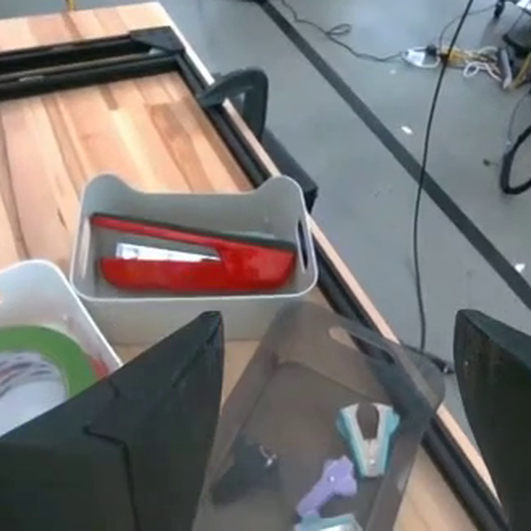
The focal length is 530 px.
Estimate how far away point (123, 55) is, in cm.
70.9
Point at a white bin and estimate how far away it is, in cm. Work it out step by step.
Pixel: (135, 318)
Opposite edges: (72, 259), (314, 259)
Size in pixels = 314 − 72 = 242 px
True size ≈ 20.3 cm
Distance from the camera = focal length × true size ÷ size in pixels = 530 × 20.3 ÷ 242 = 44.5 cm
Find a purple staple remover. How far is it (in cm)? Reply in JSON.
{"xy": [337, 483], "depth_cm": 37.4}
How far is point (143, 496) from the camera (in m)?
0.062
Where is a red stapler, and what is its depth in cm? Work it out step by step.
Pixel: (172, 258)
Opposite edges: (115, 251), (288, 277)
Size in pixels = √((288 − 115)² + (277 − 251)²) = 175 px
True size ≈ 15.7 cm
Distance from the camera = focal length × true size ÷ size in pixels = 530 × 15.7 ÷ 175 = 47.5 cm
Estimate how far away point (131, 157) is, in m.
0.599
